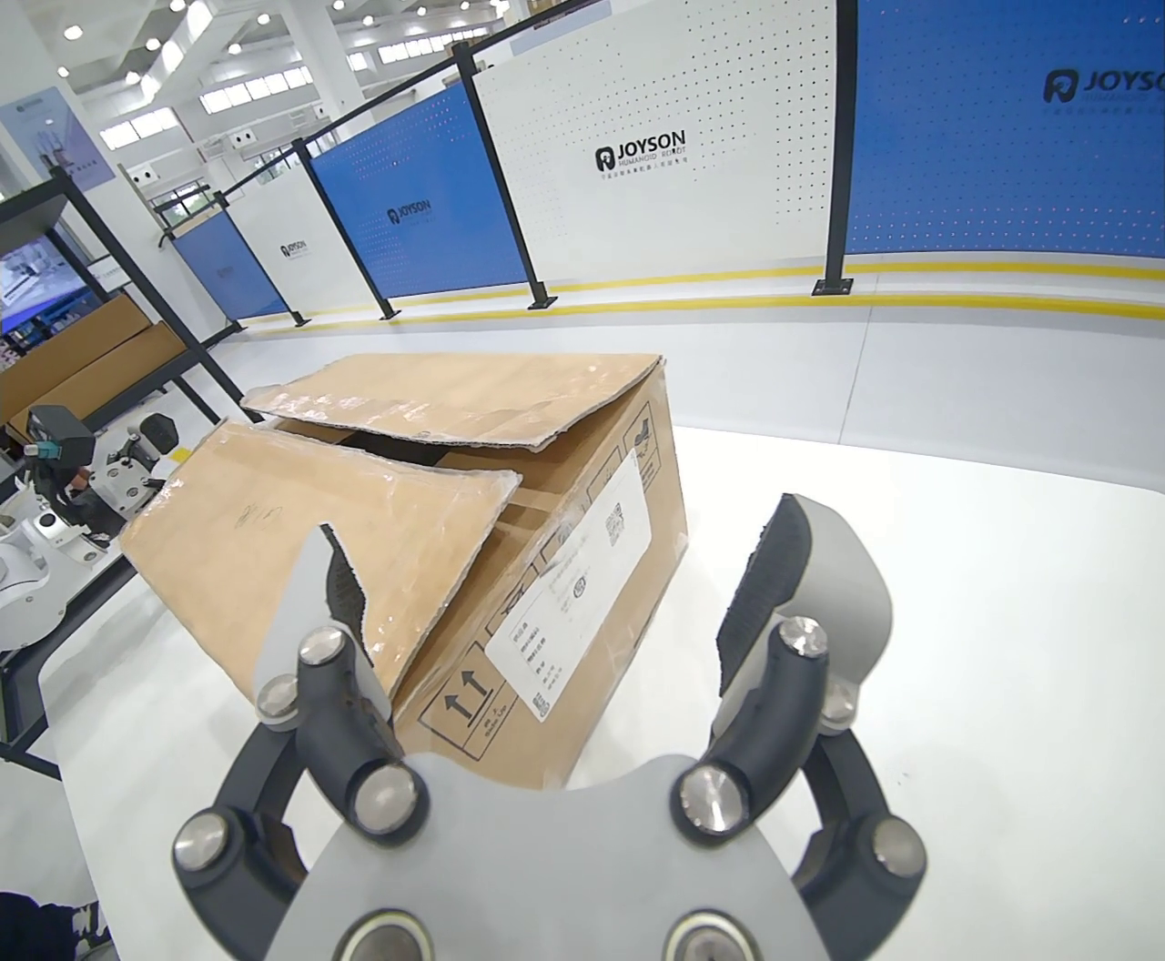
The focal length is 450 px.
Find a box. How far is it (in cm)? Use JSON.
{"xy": [503, 501], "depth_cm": 16.3}
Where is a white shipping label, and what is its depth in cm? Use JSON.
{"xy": [552, 625], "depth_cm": 20.2}
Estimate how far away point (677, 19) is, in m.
1.419
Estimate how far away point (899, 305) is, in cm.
153.5
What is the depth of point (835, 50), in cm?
128.8
